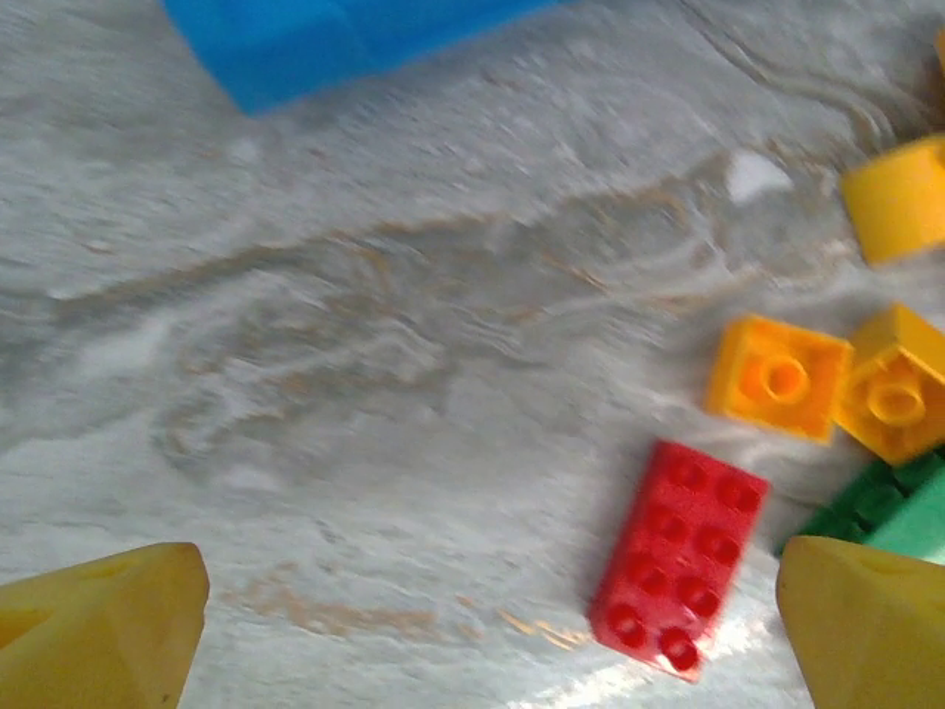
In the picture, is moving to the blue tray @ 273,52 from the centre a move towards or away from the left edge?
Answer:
towards
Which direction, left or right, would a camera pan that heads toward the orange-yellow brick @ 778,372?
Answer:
right
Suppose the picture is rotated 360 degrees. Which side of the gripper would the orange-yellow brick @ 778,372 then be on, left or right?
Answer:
right
